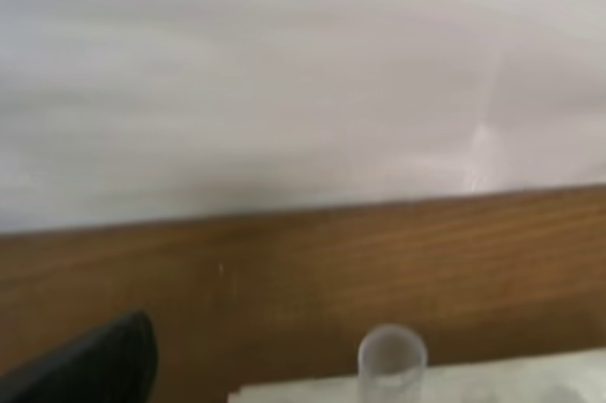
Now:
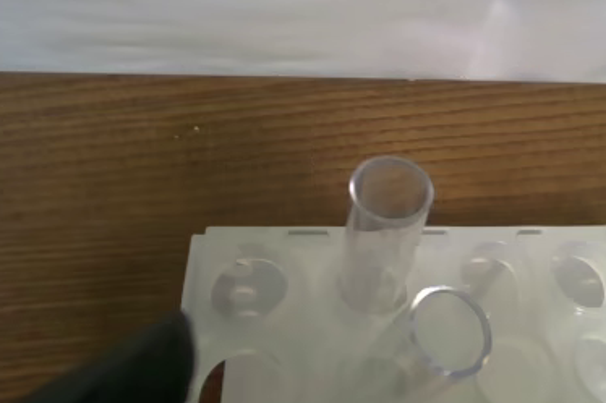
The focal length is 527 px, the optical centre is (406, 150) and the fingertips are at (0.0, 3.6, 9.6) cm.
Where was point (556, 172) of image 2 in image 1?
[552, 278]
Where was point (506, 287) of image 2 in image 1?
out of view
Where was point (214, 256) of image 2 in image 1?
out of view
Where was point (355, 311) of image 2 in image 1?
out of view
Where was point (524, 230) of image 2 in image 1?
[512, 364]
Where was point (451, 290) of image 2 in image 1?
out of view
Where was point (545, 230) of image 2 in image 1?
[531, 363]
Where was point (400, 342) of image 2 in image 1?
out of view
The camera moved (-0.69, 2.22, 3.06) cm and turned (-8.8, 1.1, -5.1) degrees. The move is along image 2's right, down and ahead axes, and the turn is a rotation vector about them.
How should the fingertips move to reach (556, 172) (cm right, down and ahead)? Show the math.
Match in image 1: (552, 278)
Lens distortion: small
Without the rotation = (552, 278) rotated by (8.8, -1.1, 5.1) degrees = (529, 206)
Parallax in y = 206 - 172 = 34 px
Pixels from centre = 206 - 150 = 56 px
Depth = (focal length × move down - pixels from centre × move ahead) / parallax = (527 × 2.22 - 56 × 3.06) / 34 = (1169.94 - 171.36) / 34 = 998.58 / 34 = 29.4 cm
Right of the camera = (x - centre x) × depth / focal length = (556 - 406) × 29.4 / 527 = 8.4 cm
Down from the camera = (y - centre y) × depth / focal length = (172 - 150) × 29.4 / 527 = 1.2 cm
From the fingertips = (right, down, depth) - fingertips = (8.4, 1.2, 29.4) - (0.0, 3.6, 9.6) = (8.4, -2.4, 19.8) cm
If I closed now, would that point be between the fingertips? no
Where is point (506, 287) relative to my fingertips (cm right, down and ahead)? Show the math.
Match in image 1: out of view, so can't triangulate
Depth by eye ≈ 13.9 cm
Right of the camera = (x - centre x) × depth / focal length = (506 - 406) × 13.9 / 527 = 2.6 cm
Down from the camera = (y - centre y) × depth / focal length = (287 - 150) × 13.9 / 527 = 3.6 cm
From the fingertips = (right, down, depth) - fingertips = (2.6, 3.6, 13.9) - (0.0, 3.6, 9.6) = (2.6, 0.0, 4.3) cm
If I closed now, would that point be between the fingertips? no
